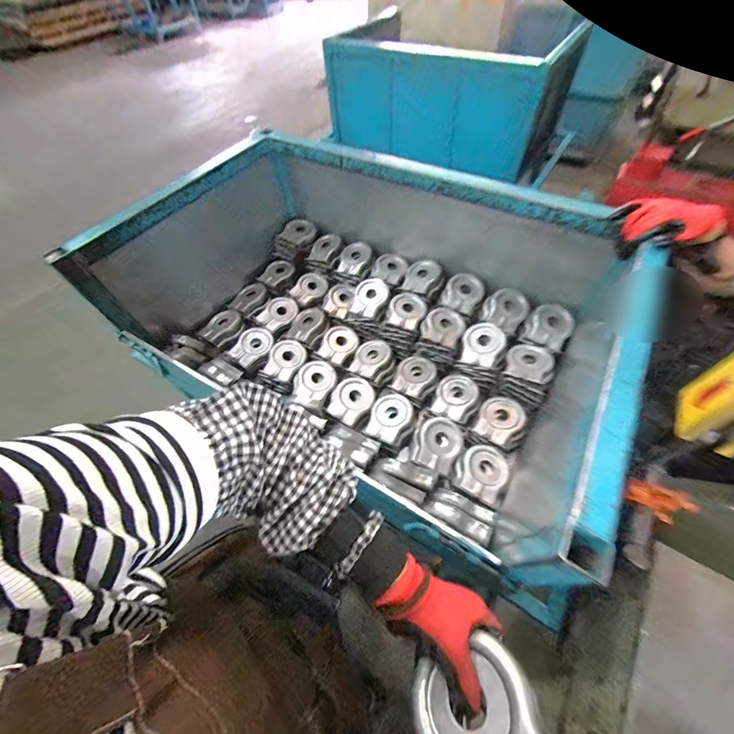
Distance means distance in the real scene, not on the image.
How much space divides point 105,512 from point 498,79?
1758 mm

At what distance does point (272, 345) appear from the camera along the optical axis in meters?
0.904

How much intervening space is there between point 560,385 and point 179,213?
3.265ft

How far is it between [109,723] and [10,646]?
0.169 ft

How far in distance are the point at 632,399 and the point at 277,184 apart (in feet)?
3.361

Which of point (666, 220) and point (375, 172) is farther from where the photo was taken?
point (375, 172)

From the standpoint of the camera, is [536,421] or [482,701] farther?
[536,421]

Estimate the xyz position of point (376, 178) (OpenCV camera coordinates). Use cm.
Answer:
(2.5, -47.8, 82.6)

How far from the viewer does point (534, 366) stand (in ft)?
2.413

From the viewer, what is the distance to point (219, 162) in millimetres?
827

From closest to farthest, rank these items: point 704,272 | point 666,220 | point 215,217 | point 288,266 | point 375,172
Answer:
point 666,220 < point 704,272 < point 375,172 < point 215,217 < point 288,266

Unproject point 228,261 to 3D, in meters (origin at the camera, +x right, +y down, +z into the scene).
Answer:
(-0.439, -0.335, 1.036)

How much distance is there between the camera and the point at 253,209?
0.988m

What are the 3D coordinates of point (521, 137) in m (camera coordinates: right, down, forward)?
(0.634, -0.938, 1.334)

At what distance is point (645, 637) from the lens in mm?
375

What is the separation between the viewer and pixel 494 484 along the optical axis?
0.668m

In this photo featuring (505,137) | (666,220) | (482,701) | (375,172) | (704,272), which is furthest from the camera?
(505,137)

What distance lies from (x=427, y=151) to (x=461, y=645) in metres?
1.835

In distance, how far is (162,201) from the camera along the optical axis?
2.431ft

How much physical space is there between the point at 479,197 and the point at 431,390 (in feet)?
1.496

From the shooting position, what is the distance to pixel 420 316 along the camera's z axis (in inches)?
33.62

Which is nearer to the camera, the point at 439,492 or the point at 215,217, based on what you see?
the point at 439,492

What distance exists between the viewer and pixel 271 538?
0.973 feet
